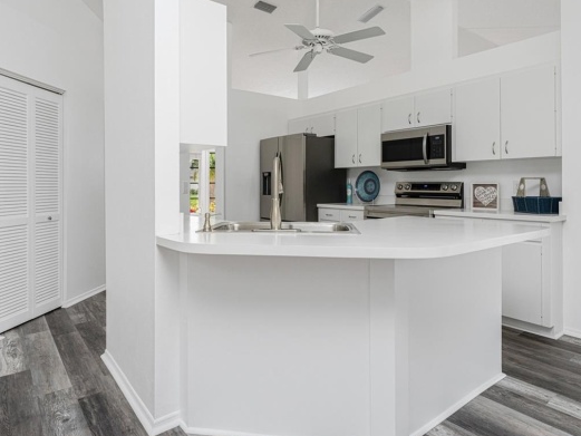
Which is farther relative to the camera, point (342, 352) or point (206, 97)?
point (206, 97)

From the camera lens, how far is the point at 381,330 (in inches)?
68.3

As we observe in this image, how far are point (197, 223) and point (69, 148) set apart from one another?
202 centimetres

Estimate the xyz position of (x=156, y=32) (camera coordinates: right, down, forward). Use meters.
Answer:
(-0.62, -0.86, 1.84)

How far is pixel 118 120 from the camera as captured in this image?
2.33 metres

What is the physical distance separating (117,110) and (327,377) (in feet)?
6.02

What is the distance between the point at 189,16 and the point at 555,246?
117 inches

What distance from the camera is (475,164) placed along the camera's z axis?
415 cm

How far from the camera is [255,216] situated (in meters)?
5.70

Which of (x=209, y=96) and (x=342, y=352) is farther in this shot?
(x=209, y=96)

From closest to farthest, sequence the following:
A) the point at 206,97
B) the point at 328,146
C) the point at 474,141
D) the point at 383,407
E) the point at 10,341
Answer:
the point at 383,407 → the point at 206,97 → the point at 10,341 → the point at 474,141 → the point at 328,146

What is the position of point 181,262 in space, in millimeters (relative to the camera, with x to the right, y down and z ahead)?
(-514, 204, 1916)

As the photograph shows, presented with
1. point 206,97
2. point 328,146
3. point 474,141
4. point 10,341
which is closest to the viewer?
point 206,97

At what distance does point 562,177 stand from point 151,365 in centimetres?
316

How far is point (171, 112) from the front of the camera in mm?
1915

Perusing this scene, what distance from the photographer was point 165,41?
1.87 m

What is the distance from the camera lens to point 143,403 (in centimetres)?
202

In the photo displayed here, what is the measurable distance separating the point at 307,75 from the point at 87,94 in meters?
3.21

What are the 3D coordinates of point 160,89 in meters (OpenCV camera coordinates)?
(-0.61, -0.60, 1.87)

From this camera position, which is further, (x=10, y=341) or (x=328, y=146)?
(x=328, y=146)

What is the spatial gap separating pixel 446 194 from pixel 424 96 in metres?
1.01

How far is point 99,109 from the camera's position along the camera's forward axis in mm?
4109

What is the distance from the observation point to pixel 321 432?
6.01 ft
